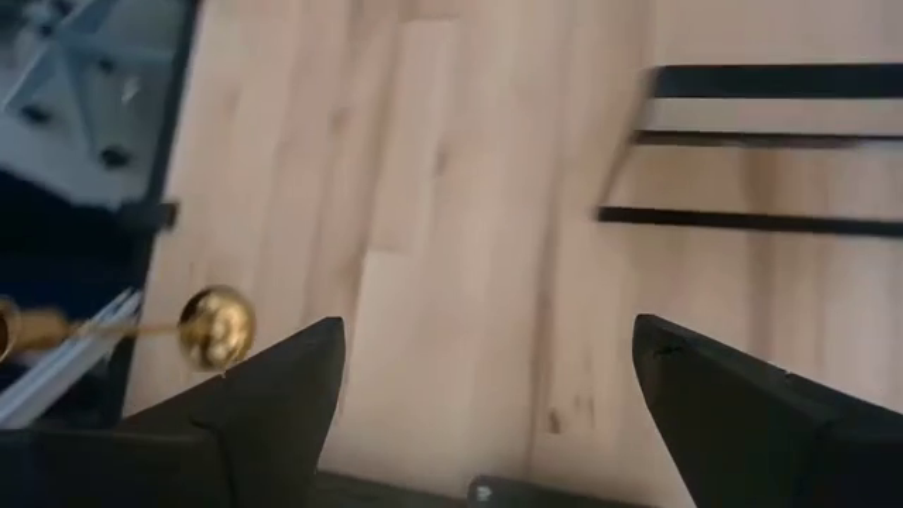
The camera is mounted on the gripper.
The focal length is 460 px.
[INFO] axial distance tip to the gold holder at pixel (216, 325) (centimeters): 23.8
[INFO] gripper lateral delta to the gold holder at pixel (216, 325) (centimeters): left 20.4
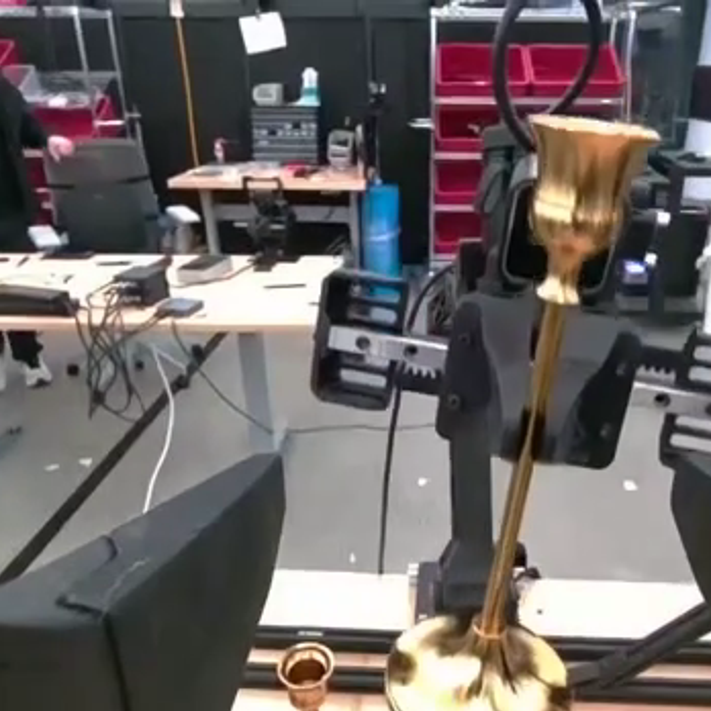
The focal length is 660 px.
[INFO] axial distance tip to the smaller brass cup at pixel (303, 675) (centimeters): 21.6
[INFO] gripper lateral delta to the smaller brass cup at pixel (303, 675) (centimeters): left 8.4
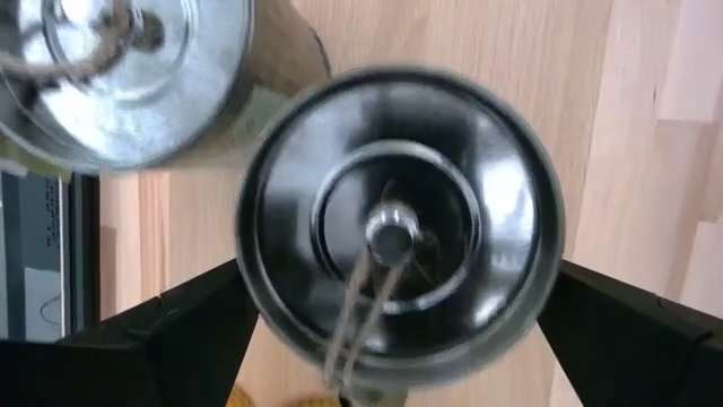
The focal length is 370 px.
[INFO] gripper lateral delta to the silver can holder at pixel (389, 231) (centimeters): left 0.5
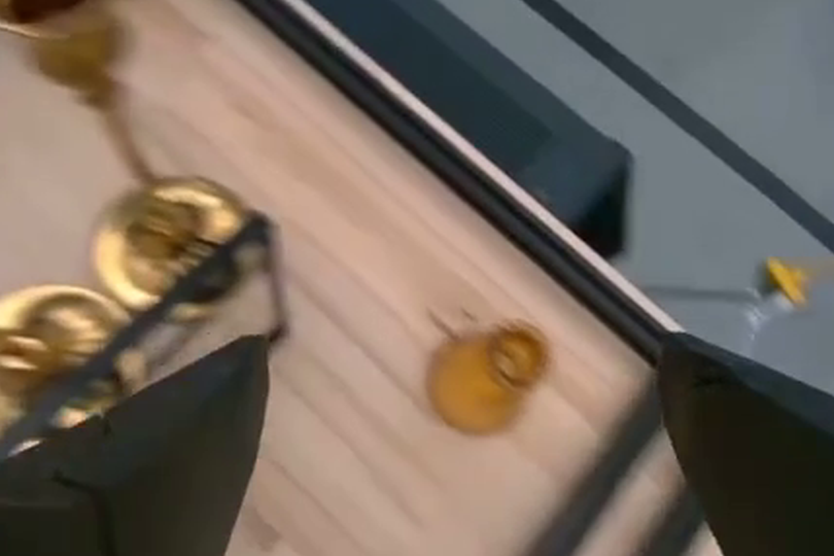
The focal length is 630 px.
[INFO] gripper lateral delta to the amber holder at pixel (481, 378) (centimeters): right 3.2
